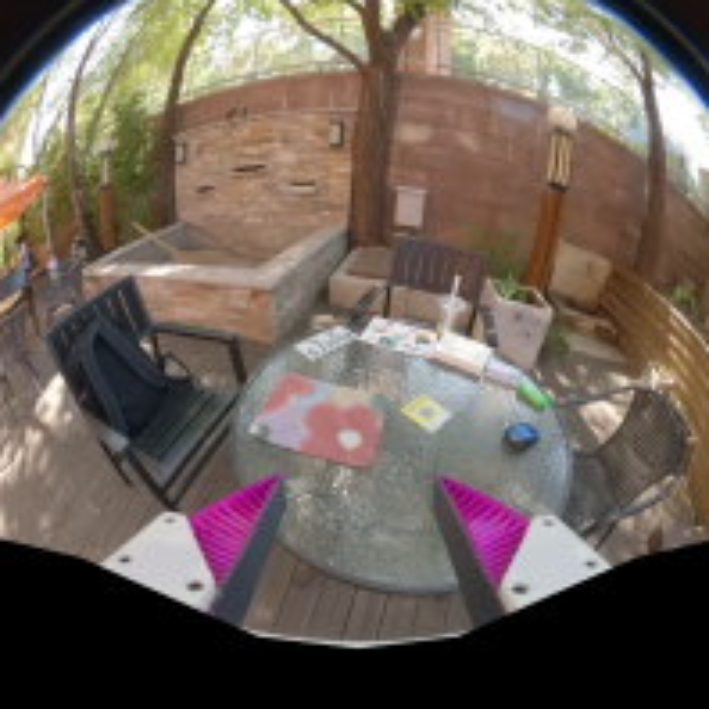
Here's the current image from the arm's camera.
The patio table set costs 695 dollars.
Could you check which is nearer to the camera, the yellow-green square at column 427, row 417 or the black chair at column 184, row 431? The nearer one is the yellow-green square.
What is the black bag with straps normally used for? It is used for carrying belongings on a person's back.
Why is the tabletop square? The tabletop is not square; it is round.
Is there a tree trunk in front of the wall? Yes, there is.
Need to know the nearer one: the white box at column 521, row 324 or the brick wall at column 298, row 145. The nearer one is the white box.
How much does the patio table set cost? 695 dollars
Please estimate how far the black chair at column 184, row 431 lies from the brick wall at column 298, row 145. About 324 centimetres, straight-line.
